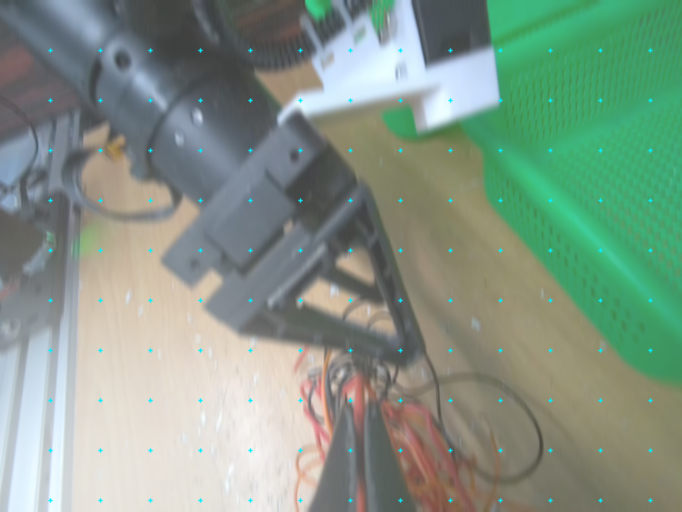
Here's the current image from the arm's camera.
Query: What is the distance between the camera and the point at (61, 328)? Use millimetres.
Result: Around 300 mm.
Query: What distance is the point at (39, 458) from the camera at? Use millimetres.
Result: 239 mm or so.
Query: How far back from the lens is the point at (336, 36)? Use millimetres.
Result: Roughly 116 mm from the viewpoint.
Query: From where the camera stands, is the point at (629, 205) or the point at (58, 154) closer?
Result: It's the point at (629, 205).
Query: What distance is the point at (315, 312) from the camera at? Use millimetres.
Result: Its depth is about 119 mm.
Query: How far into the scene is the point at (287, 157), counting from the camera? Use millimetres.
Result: It's 88 mm away.
